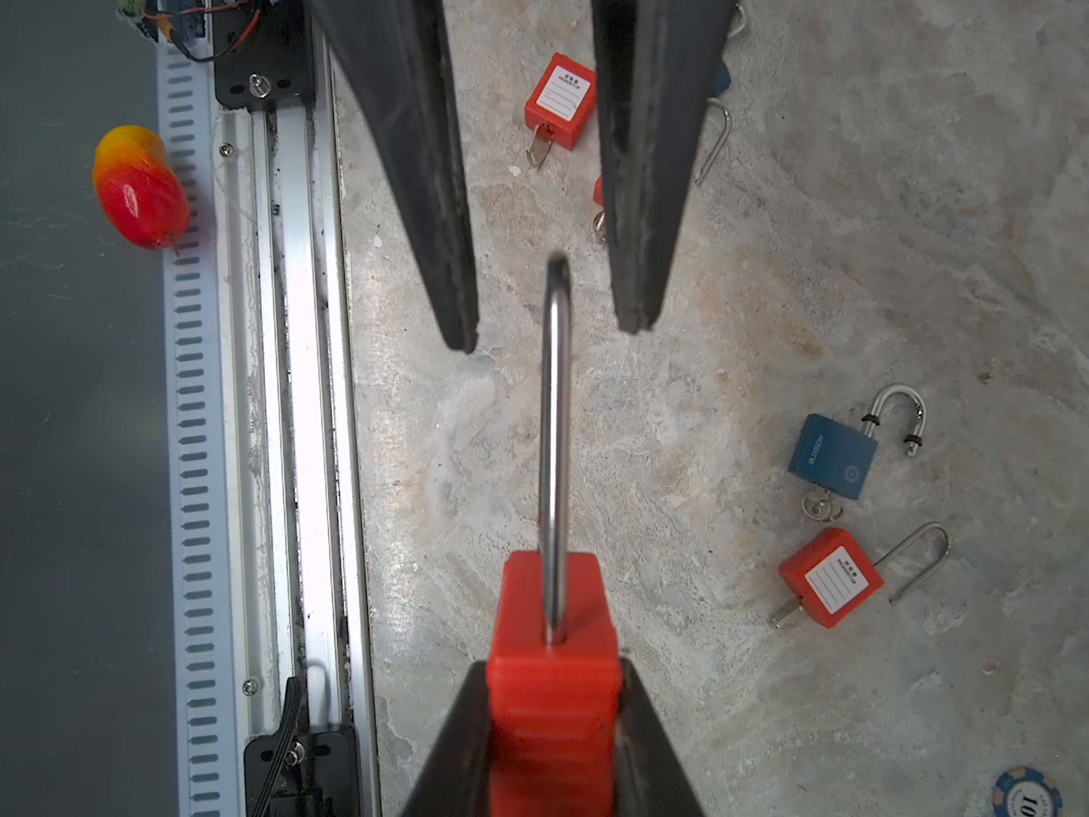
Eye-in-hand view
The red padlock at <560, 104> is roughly 4.3 centimetres across.
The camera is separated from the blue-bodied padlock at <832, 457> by 32.3 centimetres.
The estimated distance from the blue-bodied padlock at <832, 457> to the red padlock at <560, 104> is 28.7 centimetres.
